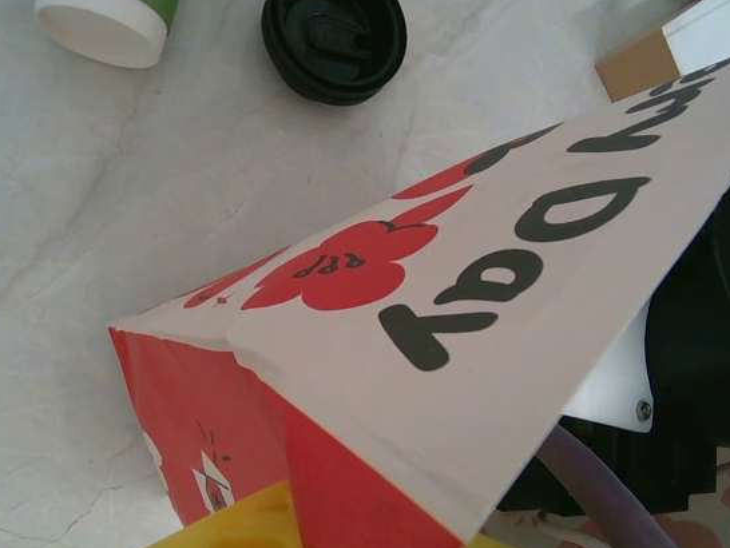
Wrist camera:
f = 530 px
Determine the vertical component, in the gripper camera image, of the empty cup's offset from the gripper's pointing line. -> up 8.7 centimetres
If you want to line up with the empty cup, is it a left or a right move? -> left
Distance and direction, both horizontal and vertical, from the gripper's aim to the loose lid? -> right 0.8 centimetres / up 7.9 centimetres
would 50 centimetres of forward travel leave the gripper short of the loose lid -> no
How far must the end effector move forward until its tips are level with the empty cup? -> about 22.0 centimetres
